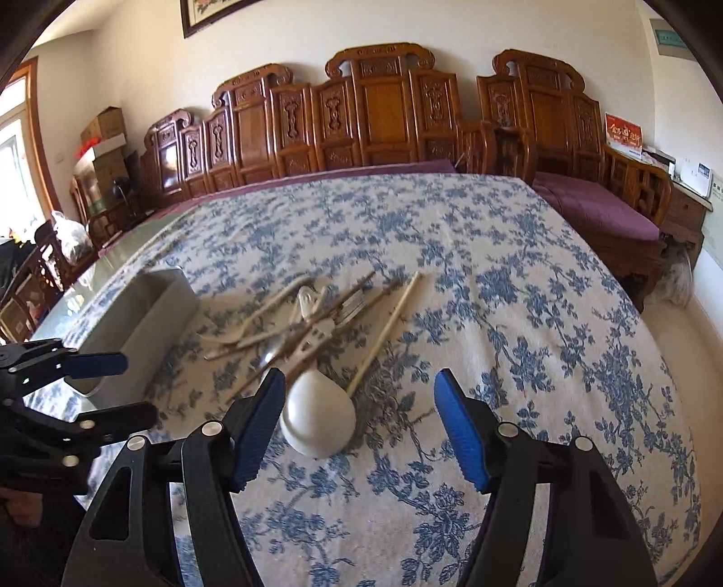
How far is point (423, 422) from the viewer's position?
18.2cm

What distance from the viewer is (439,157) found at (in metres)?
1.119

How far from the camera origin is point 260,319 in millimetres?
289

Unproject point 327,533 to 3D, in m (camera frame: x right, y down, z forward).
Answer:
(-0.020, 0.141, 0.128)

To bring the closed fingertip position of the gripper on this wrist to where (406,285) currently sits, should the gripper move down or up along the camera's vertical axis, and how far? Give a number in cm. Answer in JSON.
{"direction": "up", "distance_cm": 5.8}

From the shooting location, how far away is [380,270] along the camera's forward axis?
1.083 feet

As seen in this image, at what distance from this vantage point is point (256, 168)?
1.302 metres

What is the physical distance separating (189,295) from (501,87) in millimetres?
1449

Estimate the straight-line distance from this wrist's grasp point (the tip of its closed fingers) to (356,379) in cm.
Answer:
8.7

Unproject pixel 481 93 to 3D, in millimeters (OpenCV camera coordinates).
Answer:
(562, -982, 921)

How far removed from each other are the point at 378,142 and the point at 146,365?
1.271m

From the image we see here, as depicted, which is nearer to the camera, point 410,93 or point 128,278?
point 128,278

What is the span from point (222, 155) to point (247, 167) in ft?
0.666

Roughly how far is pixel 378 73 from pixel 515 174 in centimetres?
81.7

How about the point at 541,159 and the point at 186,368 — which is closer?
the point at 186,368

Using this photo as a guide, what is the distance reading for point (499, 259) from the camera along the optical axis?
0.318 meters

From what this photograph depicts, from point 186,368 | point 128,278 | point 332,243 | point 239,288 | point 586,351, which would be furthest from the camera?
point 128,278

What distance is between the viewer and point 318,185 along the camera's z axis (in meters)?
0.654

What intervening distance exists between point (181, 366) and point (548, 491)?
1.129 ft

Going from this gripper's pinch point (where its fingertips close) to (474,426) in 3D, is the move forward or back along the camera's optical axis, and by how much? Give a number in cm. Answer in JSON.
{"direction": "back", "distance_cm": 5.1}

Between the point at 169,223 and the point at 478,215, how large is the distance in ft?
2.715

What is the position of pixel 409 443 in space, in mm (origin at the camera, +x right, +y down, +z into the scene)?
(34, 94, 171)

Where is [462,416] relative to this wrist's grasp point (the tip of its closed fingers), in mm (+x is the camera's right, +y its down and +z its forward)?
(34, 2, -43)

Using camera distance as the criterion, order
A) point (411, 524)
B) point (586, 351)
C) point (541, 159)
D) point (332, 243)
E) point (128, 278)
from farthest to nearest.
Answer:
1. point (541, 159)
2. point (128, 278)
3. point (332, 243)
4. point (586, 351)
5. point (411, 524)

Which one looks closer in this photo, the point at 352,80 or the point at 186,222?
the point at 186,222

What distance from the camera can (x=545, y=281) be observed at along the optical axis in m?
0.275

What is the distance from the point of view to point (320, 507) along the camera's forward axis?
142mm
